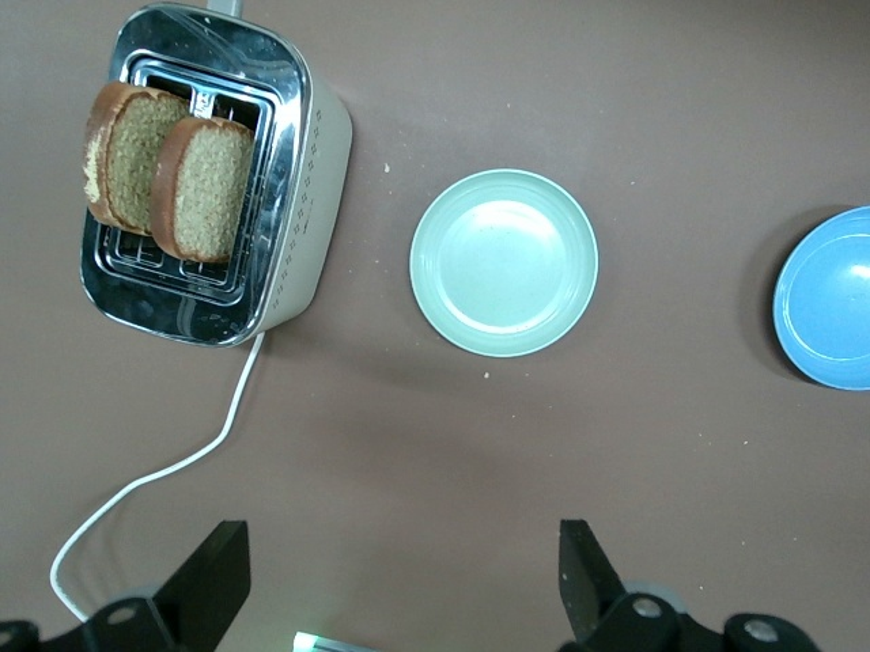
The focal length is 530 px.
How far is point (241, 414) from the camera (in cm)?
61.7
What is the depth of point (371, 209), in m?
0.572
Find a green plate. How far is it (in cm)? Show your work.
Location: (503, 250)
Edge pixels: (411, 263), (597, 263)
Apparent span = 597 − 411 = 186 px
True span ≈ 19.6 cm
Depth = focal length × true span ÷ apparent span = 530 × 19.6 ÷ 186 = 55.8 cm
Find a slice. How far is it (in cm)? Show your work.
Location: (131, 121)
Edge pixels: (103, 223), (147, 87)
Apparent span = √((147 − 103)² + (223 − 87)²) = 143 px
True span ≈ 10.0 cm
Depth = focal length × true span ÷ apparent span = 530 × 10.0 ÷ 143 = 37.1 cm
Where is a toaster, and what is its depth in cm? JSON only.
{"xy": [239, 74], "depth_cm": 38.0}
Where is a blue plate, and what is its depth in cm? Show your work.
Location: (823, 285)
Edge pixels: (821, 224), (821, 382)
Apparent span = 382 − 224 = 158 px
True span ≈ 17.2 cm
Depth = focal length × true span ÷ apparent span = 530 × 17.2 ÷ 158 = 57.7 cm
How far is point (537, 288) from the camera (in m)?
0.574
